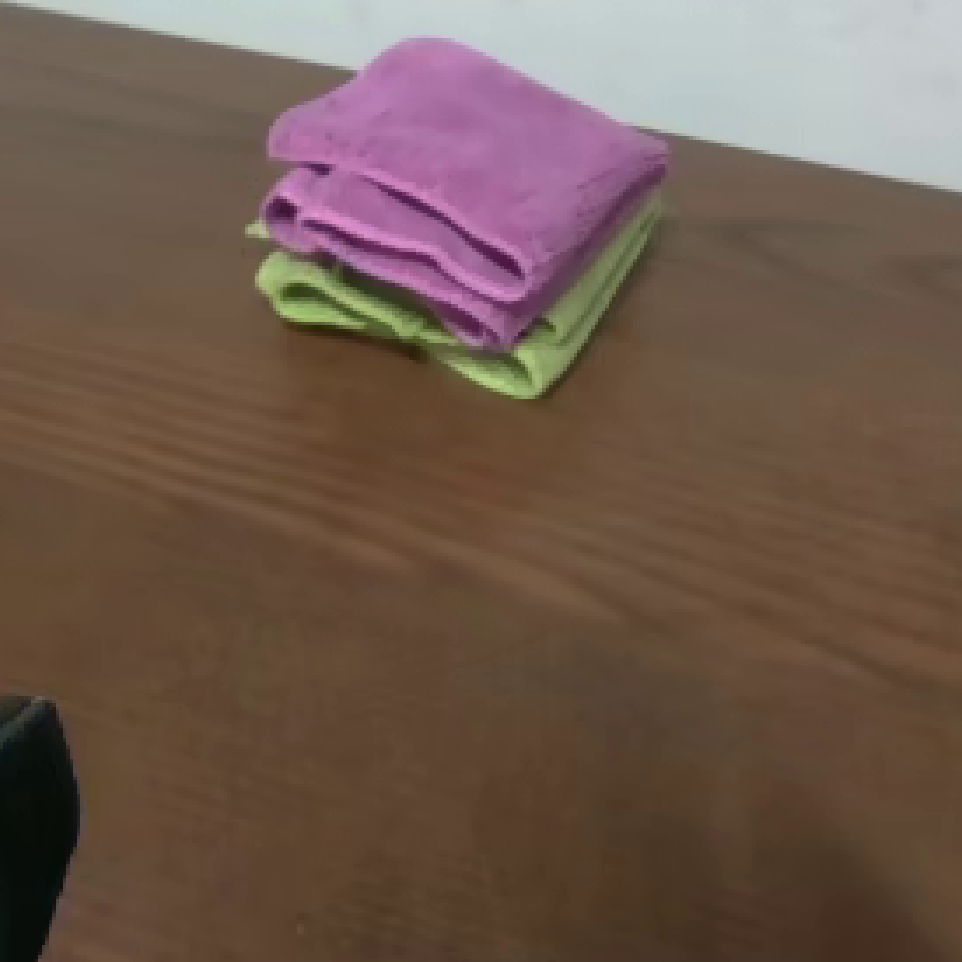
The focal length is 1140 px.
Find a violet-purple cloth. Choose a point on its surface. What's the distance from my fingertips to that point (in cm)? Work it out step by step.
Where the fingertips would meet: at (576, 762), depth ≈ 9.5 cm
Violet-purple cloth: at (463, 187), depth ≈ 38.1 cm
Forward = object depth - fingertip depth = 38.1 - 9.5 = 28.6 cm
Right of the fingertips ≈ -4.1 cm
Down from the fingertips ≈ -9.2 cm
Straight-line distance = √(forward² + right² + down²) = √(28.6² + (-4.1)² + (-9.2)²) = 30.3 cm
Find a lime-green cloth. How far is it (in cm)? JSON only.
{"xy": [316, 292], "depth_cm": 41.4}
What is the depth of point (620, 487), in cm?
37.4
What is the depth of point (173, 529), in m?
0.34
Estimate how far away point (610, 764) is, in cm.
28.7
